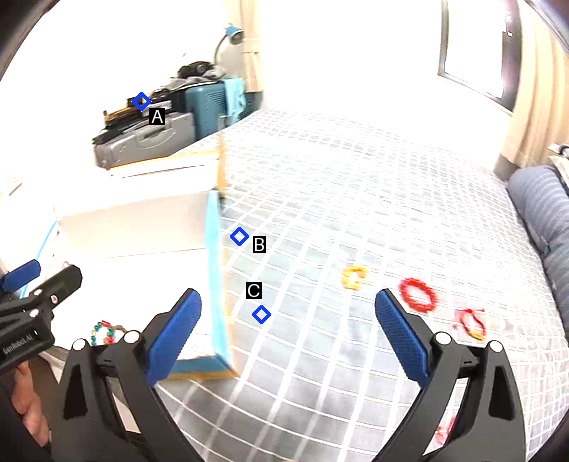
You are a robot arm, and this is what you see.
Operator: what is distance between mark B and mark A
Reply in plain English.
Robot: About 821 millimeters apart.
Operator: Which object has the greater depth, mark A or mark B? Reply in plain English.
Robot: Mark A is further.
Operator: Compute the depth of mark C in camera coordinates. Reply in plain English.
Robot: The camera is 284 millimeters from mark C.
